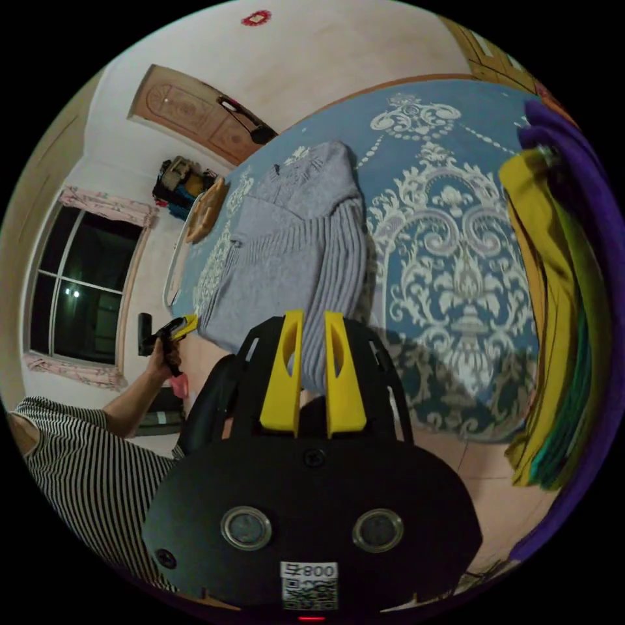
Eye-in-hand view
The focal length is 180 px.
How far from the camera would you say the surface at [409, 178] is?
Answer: Approx. 232mm.
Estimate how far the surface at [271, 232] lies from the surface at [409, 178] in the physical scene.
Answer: Approx. 312mm.
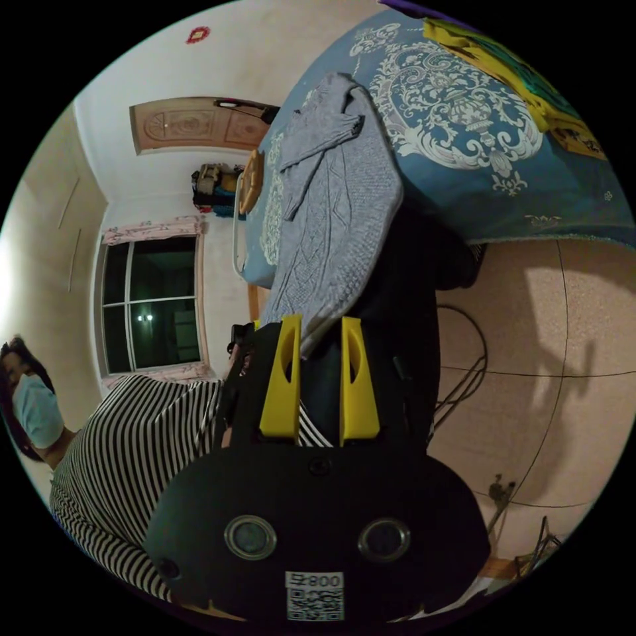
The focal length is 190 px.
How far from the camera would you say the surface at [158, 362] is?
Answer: Approx. 2528mm.
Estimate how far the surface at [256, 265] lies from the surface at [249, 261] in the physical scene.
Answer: Approx. 177mm.
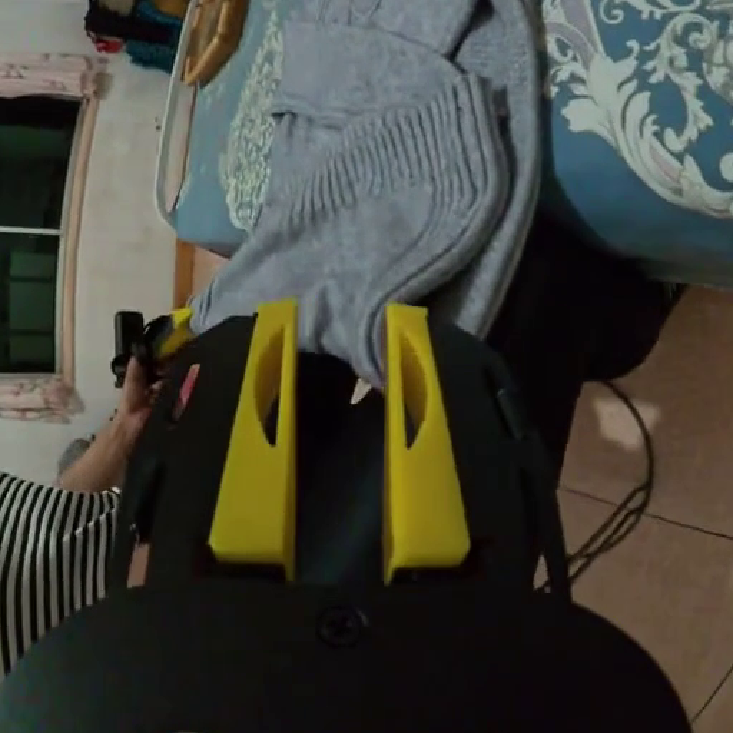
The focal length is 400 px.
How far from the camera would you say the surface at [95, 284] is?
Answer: Approx. 2596mm.
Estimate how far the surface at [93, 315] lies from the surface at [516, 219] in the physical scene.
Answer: Approx. 3258mm.
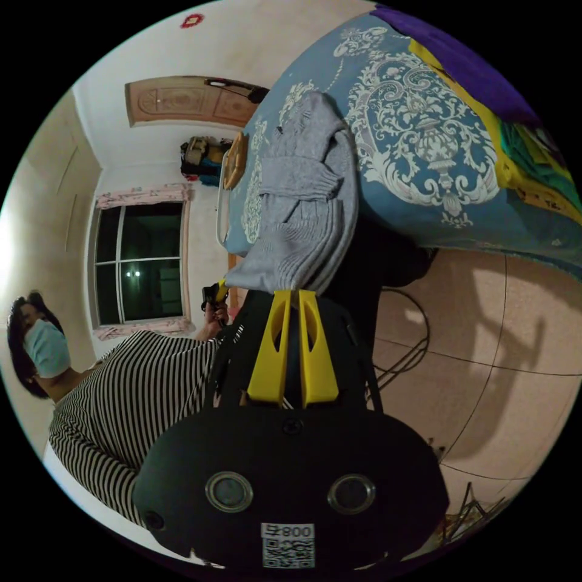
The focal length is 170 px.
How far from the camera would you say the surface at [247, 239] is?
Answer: Approx. 857mm.
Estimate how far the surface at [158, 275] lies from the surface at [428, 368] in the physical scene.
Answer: Approx. 3957mm.
